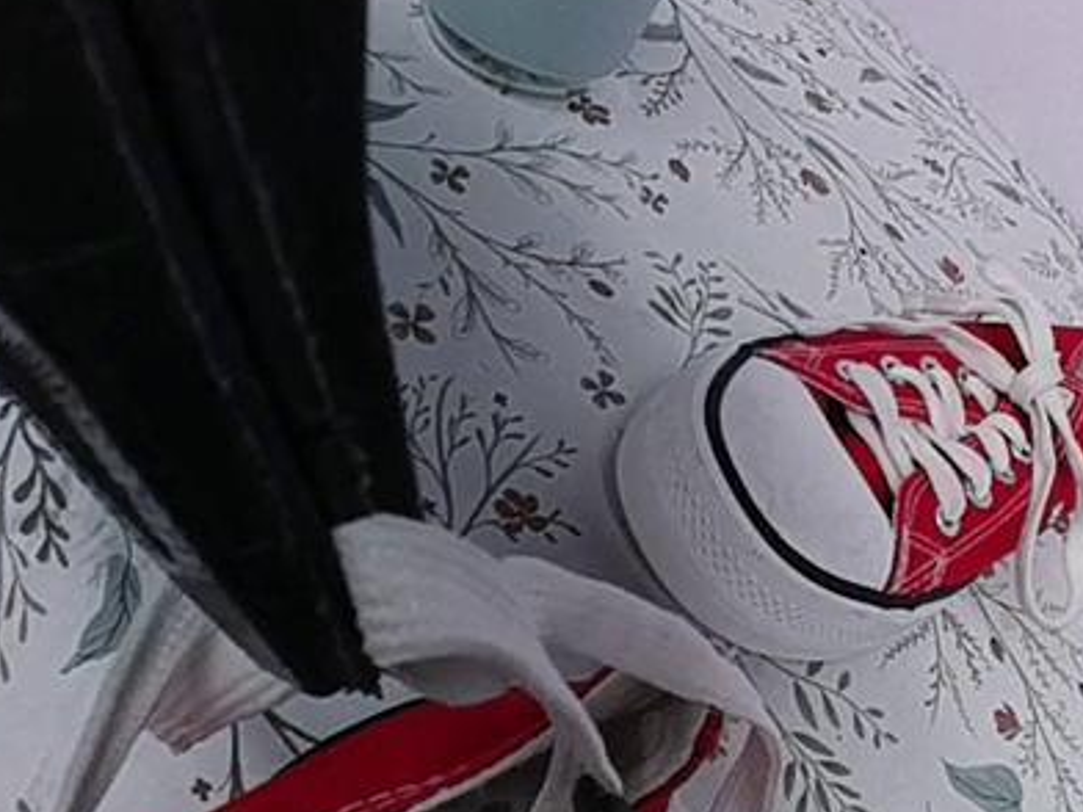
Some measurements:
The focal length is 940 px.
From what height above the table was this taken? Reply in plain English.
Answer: The lens's height over the table is 179 millimetres.
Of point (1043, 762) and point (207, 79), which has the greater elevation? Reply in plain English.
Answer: The one that's higher is point (207, 79).
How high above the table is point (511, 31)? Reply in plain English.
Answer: Measured up from the table, point (511, 31) is at 25 millimetres.
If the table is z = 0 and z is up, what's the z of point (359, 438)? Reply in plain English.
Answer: Relative to the table, the height of point (359, 438) is 127 millimetres.
